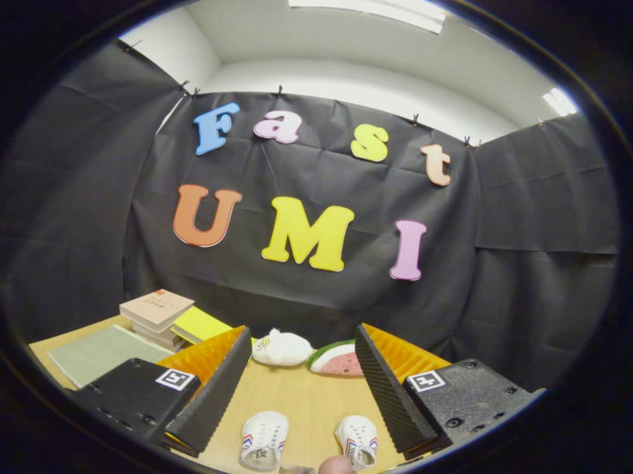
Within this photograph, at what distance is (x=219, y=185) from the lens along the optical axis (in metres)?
0.90

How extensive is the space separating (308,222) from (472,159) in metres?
1.22

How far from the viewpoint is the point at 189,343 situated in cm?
52.7

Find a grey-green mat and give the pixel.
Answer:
(97, 352)

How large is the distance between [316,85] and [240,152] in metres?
0.75

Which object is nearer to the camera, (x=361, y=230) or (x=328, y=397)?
(x=328, y=397)

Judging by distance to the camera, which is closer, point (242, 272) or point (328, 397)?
point (328, 397)

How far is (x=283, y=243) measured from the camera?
87.7cm

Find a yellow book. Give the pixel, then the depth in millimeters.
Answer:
[200,324], 542 millimeters

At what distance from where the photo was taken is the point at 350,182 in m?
0.94

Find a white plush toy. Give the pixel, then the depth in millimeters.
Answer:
(283, 347), 552 millimeters

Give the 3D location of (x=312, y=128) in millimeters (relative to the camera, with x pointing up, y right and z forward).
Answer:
(650, -16, 966)

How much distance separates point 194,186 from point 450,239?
1.31 m

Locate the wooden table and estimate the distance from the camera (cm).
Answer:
[302, 395], 40.6 cm

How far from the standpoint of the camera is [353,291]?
33.83 inches

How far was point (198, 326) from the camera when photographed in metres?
0.53

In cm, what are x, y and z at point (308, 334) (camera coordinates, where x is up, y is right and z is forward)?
(-47.8, -2.9, 82.5)

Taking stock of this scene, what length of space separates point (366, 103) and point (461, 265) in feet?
3.94

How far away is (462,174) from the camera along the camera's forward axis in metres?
1.01

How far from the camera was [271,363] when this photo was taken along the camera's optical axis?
0.52m

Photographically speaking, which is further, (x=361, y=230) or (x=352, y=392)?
(x=361, y=230)
